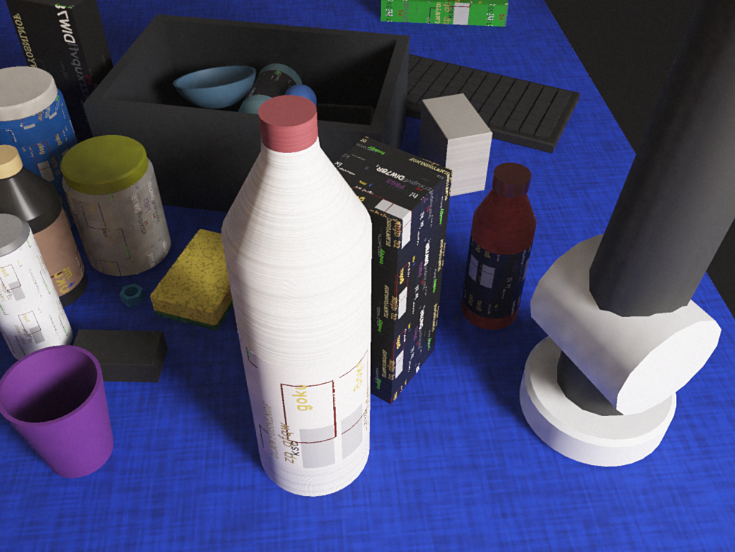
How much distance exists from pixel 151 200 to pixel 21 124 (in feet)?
0.445

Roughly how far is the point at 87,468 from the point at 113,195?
0.784 ft

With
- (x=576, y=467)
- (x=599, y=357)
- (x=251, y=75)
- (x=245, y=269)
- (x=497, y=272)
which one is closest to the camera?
(x=245, y=269)

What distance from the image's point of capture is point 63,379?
583 millimetres

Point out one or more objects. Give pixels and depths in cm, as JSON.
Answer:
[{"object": "cup", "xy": [54, 396], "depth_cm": 58.9}, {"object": "can", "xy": [27, 293], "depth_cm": 60.6}]

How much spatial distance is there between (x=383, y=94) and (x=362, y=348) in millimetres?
358

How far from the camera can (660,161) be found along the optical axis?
1.470 feet

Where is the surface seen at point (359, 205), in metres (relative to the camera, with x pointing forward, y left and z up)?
(0.436, 0.004, 0.041)

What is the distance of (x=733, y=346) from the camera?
680 millimetres

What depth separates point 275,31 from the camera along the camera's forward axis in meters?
0.860

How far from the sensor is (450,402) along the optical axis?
636 mm

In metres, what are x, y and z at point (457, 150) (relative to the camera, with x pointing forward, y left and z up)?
(0.792, -0.095, 0.132)

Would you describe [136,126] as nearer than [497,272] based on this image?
No

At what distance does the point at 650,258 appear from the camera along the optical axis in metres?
0.480

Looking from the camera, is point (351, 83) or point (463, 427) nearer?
point (463, 427)

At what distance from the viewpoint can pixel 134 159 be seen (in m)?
0.683

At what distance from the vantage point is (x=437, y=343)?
68.1 cm

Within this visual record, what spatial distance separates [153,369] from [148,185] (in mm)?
175
